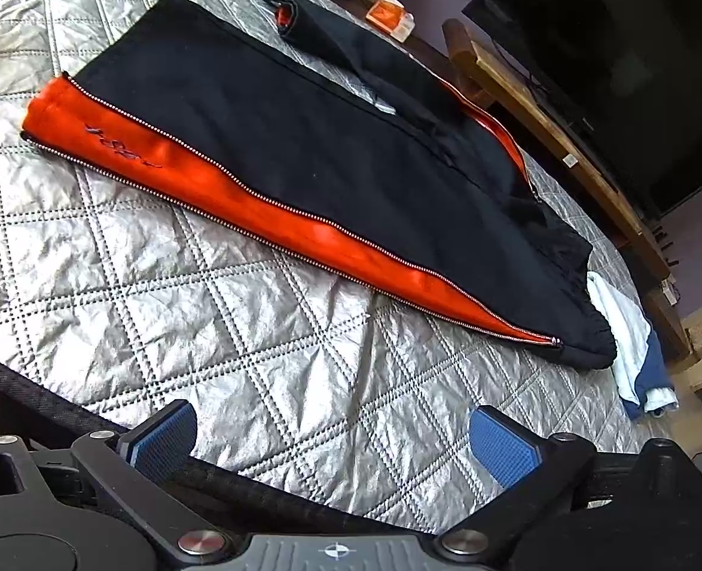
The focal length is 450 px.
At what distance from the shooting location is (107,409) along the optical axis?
160 mm

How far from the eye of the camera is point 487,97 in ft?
3.520

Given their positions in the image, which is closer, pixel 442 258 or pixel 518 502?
pixel 518 502

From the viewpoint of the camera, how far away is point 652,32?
0.928m

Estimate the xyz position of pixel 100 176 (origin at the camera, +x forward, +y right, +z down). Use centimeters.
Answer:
(21.2, -13.6, -6.1)

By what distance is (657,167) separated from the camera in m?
1.239

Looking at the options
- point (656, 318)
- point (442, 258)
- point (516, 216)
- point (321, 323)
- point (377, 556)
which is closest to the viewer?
point (377, 556)

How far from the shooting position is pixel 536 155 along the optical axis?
3.881ft

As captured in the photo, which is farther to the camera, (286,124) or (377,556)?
(286,124)

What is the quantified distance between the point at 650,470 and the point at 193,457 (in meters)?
0.167

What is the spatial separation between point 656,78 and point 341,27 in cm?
115.1

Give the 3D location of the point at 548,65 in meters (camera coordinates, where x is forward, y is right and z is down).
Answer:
(1.100, 0.577, -0.644)

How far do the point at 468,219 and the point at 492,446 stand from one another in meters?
0.331

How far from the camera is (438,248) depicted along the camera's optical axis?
362mm

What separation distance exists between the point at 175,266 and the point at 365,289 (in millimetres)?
123

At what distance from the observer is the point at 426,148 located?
454 millimetres

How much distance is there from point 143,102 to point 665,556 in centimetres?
31.8

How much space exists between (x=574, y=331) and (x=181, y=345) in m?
0.379

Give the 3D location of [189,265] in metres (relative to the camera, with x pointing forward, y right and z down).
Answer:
(0.221, -0.083, -0.011)

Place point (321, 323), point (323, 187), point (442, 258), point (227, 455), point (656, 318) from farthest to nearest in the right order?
point (656, 318), point (442, 258), point (323, 187), point (321, 323), point (227, 455)

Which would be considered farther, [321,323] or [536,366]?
[536,366]

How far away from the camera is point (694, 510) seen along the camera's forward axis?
0.054 m

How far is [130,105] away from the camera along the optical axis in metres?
0.243
